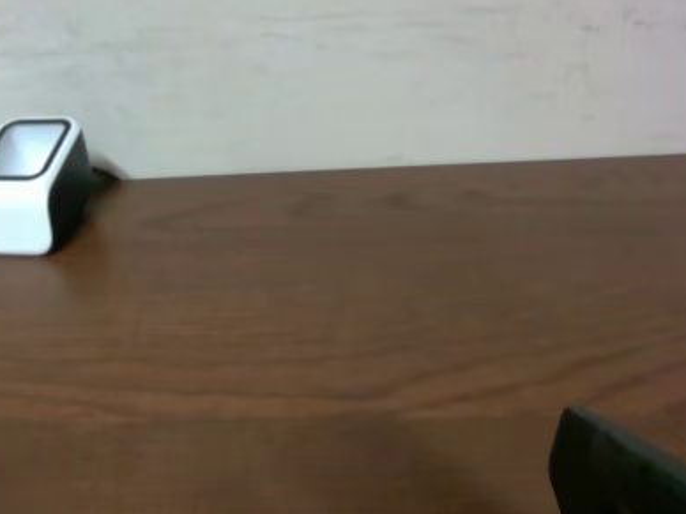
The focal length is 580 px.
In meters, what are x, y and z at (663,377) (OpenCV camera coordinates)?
(0.177, 0.067, 0.351)

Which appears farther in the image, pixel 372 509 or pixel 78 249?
pixel 78 249

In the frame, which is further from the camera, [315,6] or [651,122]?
[651,122]

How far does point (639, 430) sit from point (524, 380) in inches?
2.29

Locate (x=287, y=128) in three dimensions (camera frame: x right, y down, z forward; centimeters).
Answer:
(-5.8, -13.1, 58.0)

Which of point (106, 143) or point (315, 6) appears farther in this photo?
point (106, 143)

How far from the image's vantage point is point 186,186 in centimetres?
57.0

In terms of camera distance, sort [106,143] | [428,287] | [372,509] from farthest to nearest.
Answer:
1. [106,143]
2. [428,287]
3. [372,509]

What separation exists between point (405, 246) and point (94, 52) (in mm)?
349

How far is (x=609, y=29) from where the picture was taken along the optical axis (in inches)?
22.14

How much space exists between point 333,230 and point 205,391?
0.205m

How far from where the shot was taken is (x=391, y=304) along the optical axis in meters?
0.403

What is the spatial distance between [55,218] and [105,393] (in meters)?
0.190

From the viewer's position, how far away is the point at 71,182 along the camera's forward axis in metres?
0.474

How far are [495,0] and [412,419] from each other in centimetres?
40.0

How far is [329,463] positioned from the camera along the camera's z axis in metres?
0.291

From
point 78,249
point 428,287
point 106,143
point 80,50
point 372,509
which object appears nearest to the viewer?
point 372,509

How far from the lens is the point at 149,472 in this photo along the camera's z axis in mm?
280

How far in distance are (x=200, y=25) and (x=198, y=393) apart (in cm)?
35.8

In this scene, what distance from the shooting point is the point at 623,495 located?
0.085m

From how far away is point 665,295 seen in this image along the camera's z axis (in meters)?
0.418

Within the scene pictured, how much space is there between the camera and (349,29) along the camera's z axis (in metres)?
0.537

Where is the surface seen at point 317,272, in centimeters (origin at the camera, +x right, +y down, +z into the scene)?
(-2.1, 1.2, 43.6)
